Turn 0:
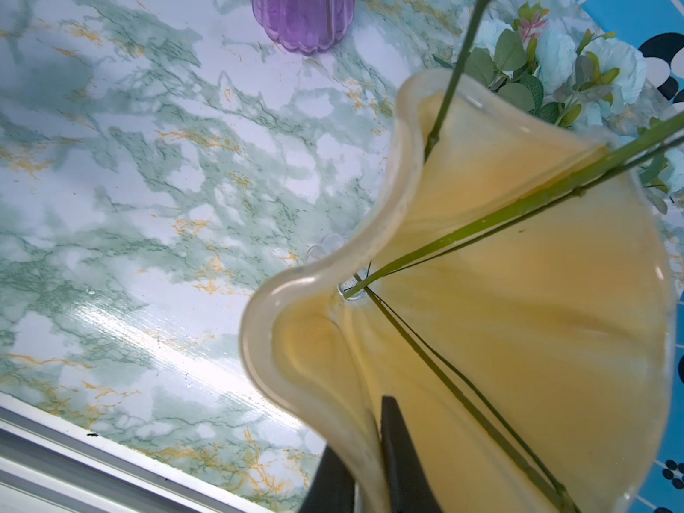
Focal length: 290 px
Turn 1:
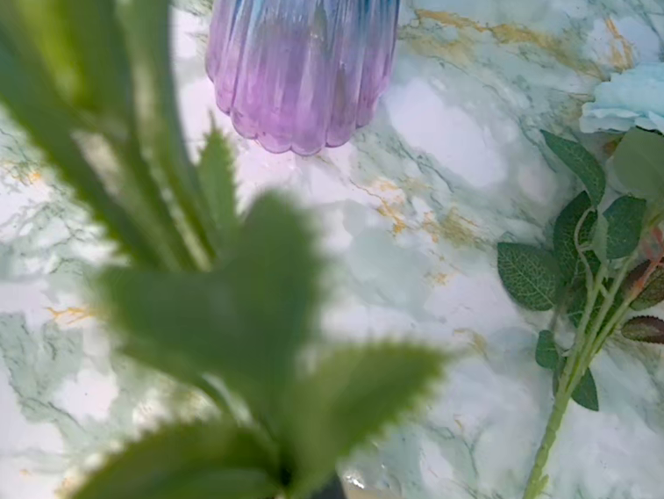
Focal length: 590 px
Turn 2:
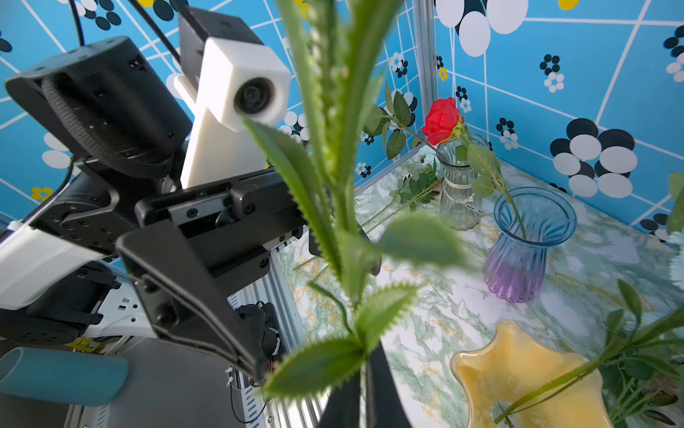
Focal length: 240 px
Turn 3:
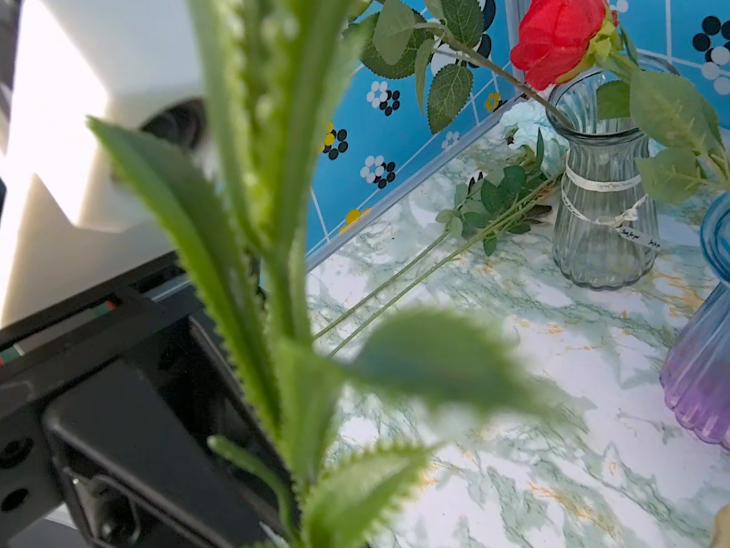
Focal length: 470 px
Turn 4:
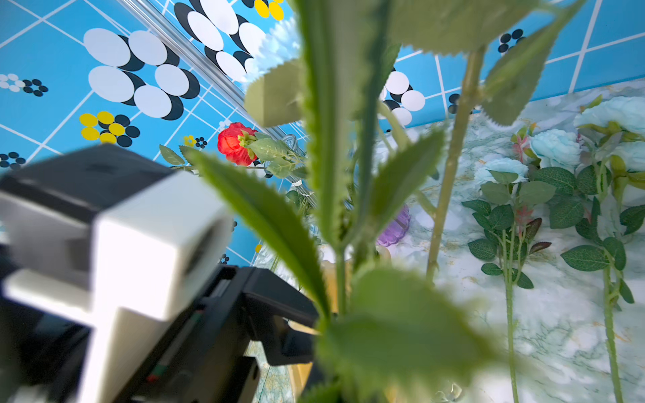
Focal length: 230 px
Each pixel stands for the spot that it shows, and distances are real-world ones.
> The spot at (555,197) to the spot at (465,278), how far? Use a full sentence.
distance from the spot at (555,197) to the spot at (465,278) is roughly 6.3 in
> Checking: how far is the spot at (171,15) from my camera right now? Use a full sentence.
Judging by eye, the spot at (171,15) is 22.5 in from the camera.
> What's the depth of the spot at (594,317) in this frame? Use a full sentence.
The distance between the lens and the spot at (594,317) is 10.0 in.
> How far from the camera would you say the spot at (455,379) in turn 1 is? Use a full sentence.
Measured from the camera, the spot at (455,379) in turn 1 is 14.1 in away.
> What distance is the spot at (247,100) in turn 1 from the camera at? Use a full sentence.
The photo places the spot at (247,100) in turn 1 at a depth of 12.3 in.
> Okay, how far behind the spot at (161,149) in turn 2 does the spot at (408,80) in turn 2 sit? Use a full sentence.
Along the optical axis, the spot at (408,80) in turn 2 lies beyond the spot at (161,149) in turn 2 by 22.8 in.
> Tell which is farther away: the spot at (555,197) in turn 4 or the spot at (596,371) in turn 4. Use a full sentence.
Of the spot at (555,197) in turn 4 and the spot at (596,371) in turn 4, the one sitting further away is the spot at (555,197) in turn 4.
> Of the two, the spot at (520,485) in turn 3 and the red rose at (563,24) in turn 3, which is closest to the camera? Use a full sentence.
When the spot at (520,485) in turn 3 and the red rose at (563,24) in turn 3 are compared by distance to the camera, the closer is the red rose at (563,24) in turn 3.
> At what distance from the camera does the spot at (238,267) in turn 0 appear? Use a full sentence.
The camera is separated from the spot at (238,267) in turn 0 by 12.0 in.
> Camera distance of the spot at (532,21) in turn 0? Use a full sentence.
The range from the camera to the spot at (532,21) in turn 0 is 12.8 in.
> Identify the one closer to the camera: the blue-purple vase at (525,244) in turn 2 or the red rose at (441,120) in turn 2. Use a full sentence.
Of the blue-purple vase at (525,244) in turn 2 and the red rose at (441,120) in turn 2, the shallower in depth is the blue-purple vase.
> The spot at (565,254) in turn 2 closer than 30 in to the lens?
yes
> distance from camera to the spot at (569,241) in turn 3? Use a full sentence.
The estimated depth of the spot at (569,241) in turn 3 from the camera is 21.4 in.
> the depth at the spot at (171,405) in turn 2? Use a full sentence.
The distance from the camera to the spot at (171,405) in turn 2 is 21.8 in.
